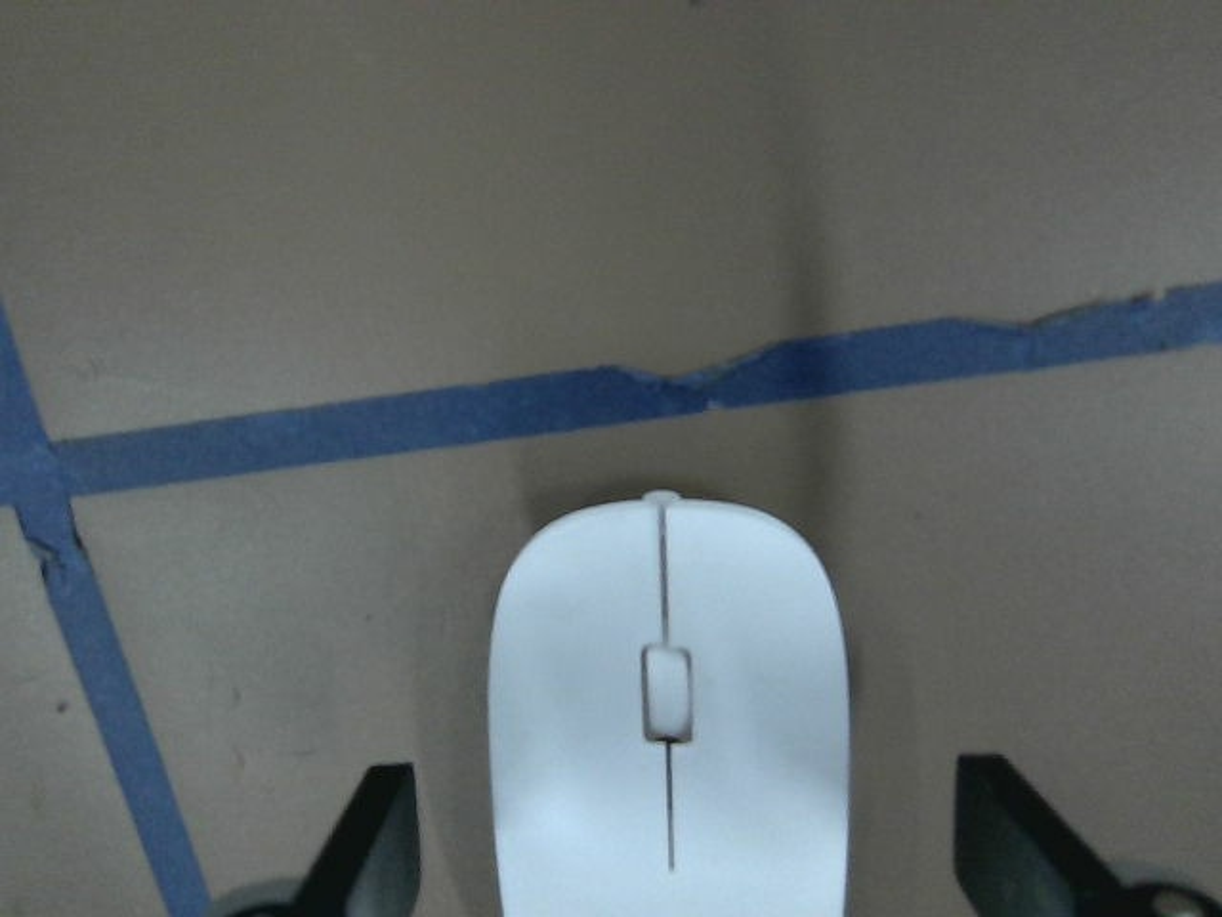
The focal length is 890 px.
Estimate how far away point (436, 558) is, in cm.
15.5
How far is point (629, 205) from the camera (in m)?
0.136
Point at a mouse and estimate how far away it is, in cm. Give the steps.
Location: (669, 667)
Edges: (489, 703), (848, 703)
Size in the image = 848 − 489 = 359 px
Physical size ≈ 5.6 cm
Depth = focal length × physical size / size in the image = 890 × 5.6 / 359 = 13.9 cm
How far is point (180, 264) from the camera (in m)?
0.141
